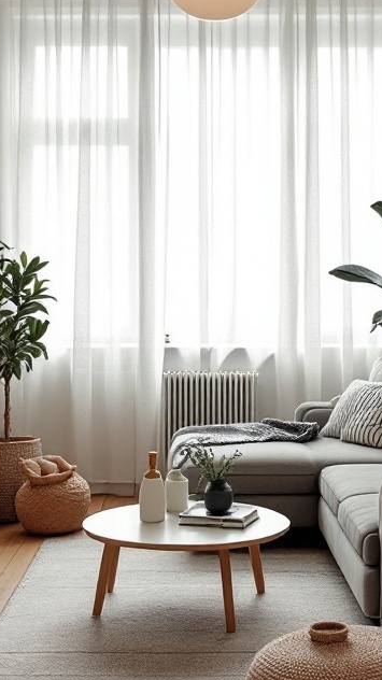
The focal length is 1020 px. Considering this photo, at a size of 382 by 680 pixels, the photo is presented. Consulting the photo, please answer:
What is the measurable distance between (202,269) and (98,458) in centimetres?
123

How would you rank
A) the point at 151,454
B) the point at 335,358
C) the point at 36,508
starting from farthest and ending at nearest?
the point at 335,358
the point at 36,508
the point at 151,454

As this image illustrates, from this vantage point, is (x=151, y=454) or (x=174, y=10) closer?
(x=151, y=454)

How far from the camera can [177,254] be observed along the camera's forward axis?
227 inches

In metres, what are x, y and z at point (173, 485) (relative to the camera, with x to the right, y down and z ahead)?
(-0.07, 0.55, 3.89)

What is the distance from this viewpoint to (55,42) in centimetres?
566

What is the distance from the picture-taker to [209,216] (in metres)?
5.71

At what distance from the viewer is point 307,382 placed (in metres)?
5.74

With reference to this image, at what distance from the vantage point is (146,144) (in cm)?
565

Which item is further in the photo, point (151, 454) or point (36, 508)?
point (36, 508)

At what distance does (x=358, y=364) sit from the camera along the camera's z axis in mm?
5759

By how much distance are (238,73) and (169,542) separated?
3.13 m

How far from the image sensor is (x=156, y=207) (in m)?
5.70

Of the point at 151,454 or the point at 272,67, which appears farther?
the point at 272,67

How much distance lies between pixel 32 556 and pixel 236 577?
0.96 metres

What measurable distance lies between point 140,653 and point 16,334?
2.30 metres

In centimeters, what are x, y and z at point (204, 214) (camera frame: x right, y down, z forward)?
(8, -70, 570)

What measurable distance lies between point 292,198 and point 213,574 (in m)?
2.30

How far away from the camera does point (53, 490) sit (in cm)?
492

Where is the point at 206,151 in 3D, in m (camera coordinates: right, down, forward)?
(0.08, -1.06, 5.69)

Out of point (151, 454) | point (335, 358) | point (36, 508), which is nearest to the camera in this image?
point (151, 454)

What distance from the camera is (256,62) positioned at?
5.69 m

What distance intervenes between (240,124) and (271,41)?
50cm
